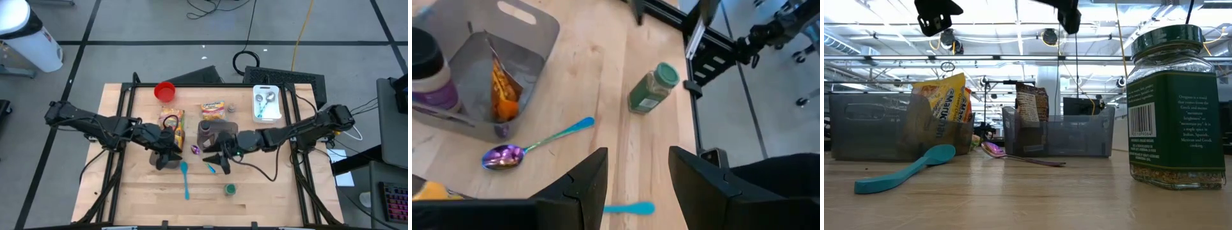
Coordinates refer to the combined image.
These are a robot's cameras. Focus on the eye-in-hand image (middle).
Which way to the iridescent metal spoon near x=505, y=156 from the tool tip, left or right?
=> left
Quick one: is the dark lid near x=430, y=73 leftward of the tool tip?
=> yes
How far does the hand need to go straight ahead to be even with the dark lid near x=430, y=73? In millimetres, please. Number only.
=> 96
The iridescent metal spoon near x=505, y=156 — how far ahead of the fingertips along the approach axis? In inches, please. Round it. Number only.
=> 5
